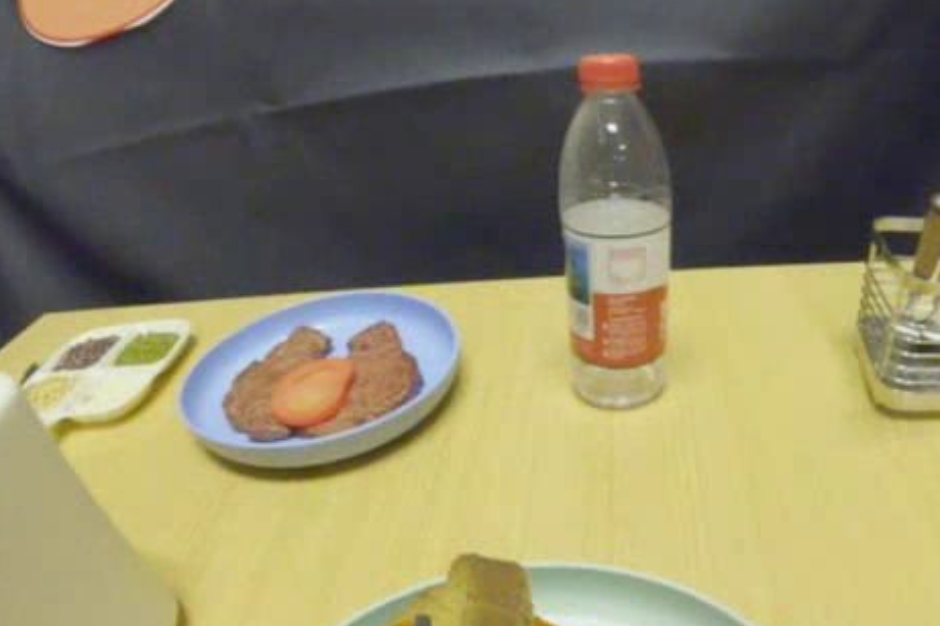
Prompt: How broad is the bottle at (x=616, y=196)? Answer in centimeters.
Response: About 6.0 cm

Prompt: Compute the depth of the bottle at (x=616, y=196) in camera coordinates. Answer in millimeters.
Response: About 347 mm

